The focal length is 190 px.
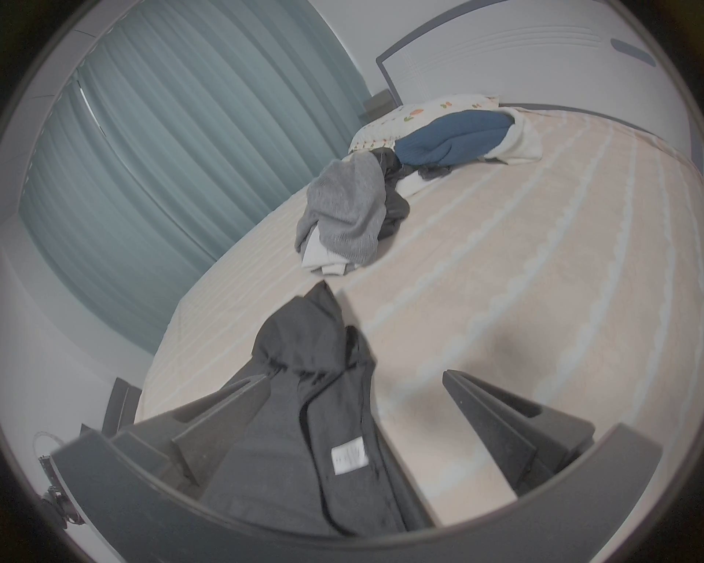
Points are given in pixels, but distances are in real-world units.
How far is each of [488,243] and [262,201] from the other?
4.588 feet

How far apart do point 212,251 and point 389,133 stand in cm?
141.8

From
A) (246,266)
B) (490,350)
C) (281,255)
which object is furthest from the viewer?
(246,266)

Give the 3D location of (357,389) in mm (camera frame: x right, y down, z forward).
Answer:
(6, 95, 157)

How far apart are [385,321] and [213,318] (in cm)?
51.0

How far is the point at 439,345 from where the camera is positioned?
152 millimetres

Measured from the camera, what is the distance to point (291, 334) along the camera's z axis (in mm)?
182

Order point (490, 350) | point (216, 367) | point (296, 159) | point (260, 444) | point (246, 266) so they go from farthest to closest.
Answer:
point (296, 159)
point (246, 266)
point (216, 367)
point (260, 444)
point (490, 350)

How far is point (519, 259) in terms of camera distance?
0.155m

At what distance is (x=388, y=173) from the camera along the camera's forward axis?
0.325 metres

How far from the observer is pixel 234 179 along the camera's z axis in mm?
1067

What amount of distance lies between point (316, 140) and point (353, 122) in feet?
1.145

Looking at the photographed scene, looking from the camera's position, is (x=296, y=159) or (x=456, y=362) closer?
(x=456, y=362)

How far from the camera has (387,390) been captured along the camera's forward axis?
0.149m

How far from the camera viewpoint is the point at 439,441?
10.5 centimetres

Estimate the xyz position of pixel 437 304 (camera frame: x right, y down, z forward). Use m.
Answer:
(0.086, 0.022, 0.177)

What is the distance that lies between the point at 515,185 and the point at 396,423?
0.348m

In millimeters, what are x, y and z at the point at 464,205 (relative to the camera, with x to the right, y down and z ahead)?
(168, -113, 245)

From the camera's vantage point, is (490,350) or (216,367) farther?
(216,367)

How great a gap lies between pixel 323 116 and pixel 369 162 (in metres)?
1.263

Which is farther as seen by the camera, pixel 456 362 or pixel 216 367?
pixel 216 367

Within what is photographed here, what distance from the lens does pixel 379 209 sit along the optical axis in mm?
253

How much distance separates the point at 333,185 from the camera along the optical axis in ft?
0.933
